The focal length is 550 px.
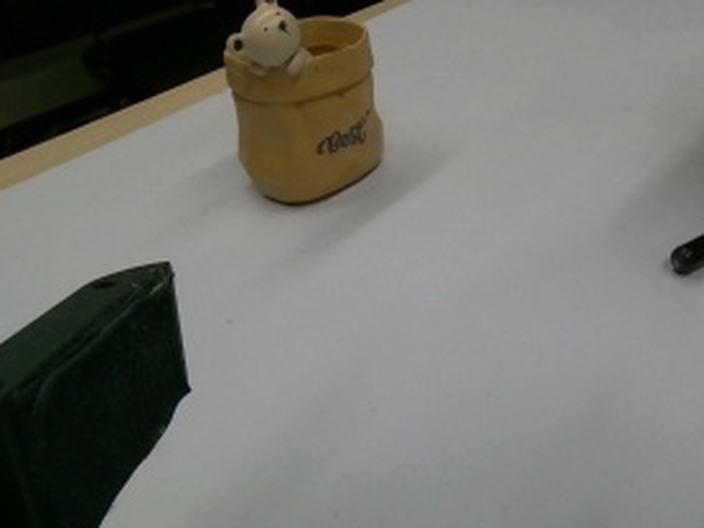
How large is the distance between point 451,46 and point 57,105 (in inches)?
55.94

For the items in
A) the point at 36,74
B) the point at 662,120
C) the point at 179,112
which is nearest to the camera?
the point at 662,120

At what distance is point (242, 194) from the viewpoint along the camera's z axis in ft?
1.087

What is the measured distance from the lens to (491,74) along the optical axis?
1.395ft

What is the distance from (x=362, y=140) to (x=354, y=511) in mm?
201

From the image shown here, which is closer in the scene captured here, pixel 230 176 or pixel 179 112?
pixel 230 176

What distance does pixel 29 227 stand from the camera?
13.14 inches

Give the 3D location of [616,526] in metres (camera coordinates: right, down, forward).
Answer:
(0.077, 0.077, 0.151)

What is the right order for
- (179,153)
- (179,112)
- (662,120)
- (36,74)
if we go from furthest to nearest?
(36,74) > (179,112) > (179,153) > (662,120)

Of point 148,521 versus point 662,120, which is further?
point 662,120

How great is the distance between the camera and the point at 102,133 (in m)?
0.475

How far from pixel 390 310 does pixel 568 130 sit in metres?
0.192

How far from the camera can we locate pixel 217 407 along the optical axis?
0.210 metres

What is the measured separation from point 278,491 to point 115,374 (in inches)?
4.64

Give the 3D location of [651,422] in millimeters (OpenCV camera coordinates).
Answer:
(102, 54, 176)

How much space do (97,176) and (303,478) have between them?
273mm

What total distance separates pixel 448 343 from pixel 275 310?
79 mm

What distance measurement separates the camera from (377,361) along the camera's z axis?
8.47 inches

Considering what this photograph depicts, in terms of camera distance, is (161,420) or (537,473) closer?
(161,420)

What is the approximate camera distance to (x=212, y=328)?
0.799 feet

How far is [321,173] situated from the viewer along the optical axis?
0.302 meters

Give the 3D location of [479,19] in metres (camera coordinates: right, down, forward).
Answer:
(0.126, -0.242, 0.536)

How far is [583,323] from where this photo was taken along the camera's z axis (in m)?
0.214
